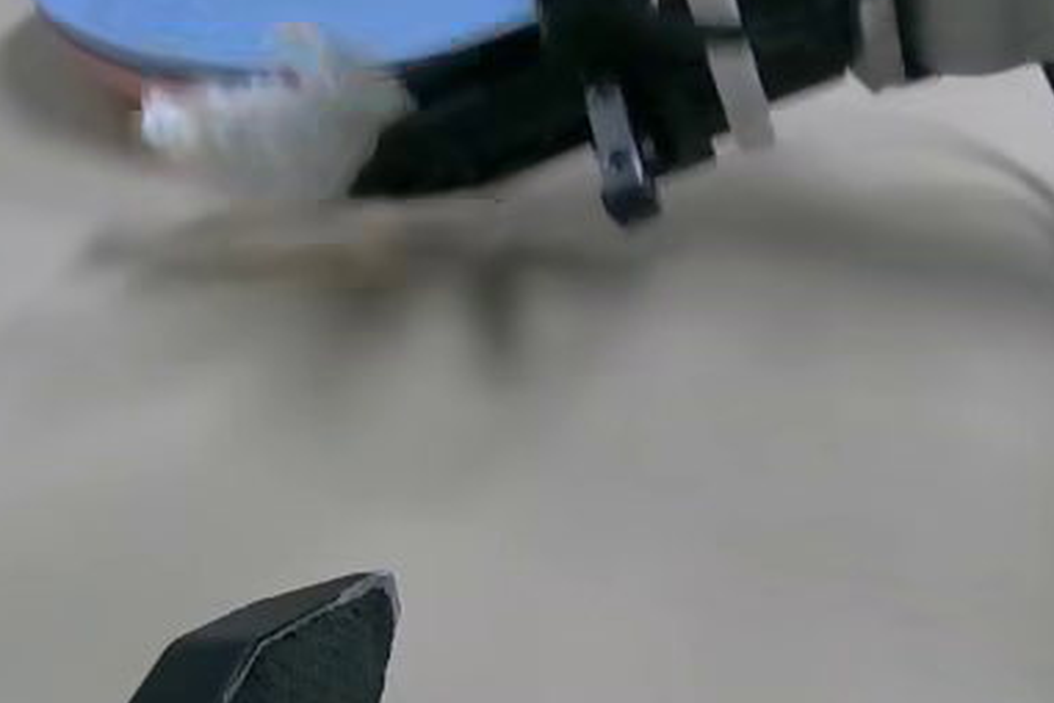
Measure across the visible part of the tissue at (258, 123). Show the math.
True size ≈ 4.9 cm
Opposite edges: (221, 186), (315, 29)
Apparent size = √((315 - 221)² + (186 - 29)²) = 183 px
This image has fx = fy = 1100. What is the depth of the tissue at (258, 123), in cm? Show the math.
Distance = focal length × true size / apparent size = 1100 × 4.9 / 183 = 29.5 cm
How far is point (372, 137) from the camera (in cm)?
29.2
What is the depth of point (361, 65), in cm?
28.4
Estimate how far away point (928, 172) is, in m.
0.351
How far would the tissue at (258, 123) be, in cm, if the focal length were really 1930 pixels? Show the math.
Distance = focal length × true size / apparent size = 1930 × 4.9 / 183 = 51.7 cm
